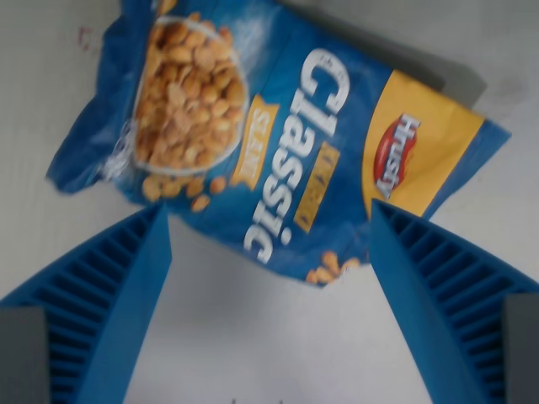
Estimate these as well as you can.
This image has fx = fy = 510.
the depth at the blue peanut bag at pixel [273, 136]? 11.5 inches
